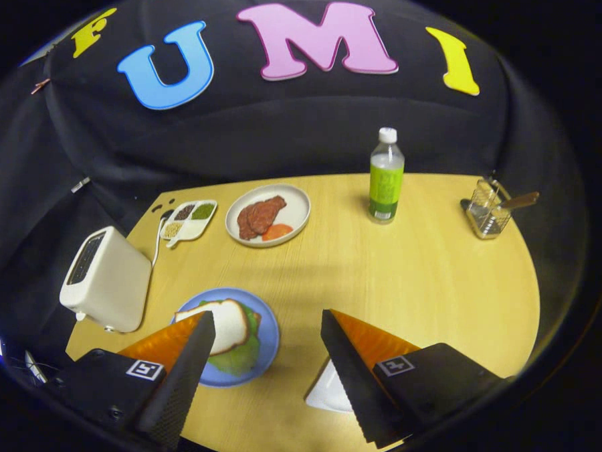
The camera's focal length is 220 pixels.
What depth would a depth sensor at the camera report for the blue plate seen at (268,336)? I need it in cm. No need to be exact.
The camera is 29 cm from the blue plate seen at (268,336).

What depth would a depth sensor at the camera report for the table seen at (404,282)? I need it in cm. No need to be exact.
The camera is 34 cm from the table seen at (404,282).

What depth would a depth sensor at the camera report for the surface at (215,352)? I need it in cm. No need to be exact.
The camera is 26 cm from the surface at (215,352).

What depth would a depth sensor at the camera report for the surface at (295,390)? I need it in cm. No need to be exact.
The camera is 23 cm from the surface at (295,390).

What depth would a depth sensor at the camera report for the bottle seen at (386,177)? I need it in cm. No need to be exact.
The camera is 35 cm from the bottle seen at (386,177).

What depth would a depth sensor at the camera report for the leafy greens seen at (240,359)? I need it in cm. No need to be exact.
The camera is 26 cm from the leafy greens seen at (240,359).

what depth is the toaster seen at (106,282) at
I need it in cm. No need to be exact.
The depth is 26 cm.

